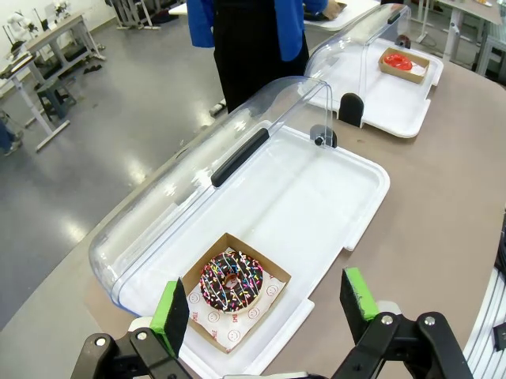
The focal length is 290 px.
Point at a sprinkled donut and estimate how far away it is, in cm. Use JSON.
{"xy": [232, 276], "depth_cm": 39.6}
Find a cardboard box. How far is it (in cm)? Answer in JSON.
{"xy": [406, 75], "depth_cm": 66.4}
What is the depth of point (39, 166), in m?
2.245
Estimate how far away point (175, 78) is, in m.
2.682
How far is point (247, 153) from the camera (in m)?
0.323
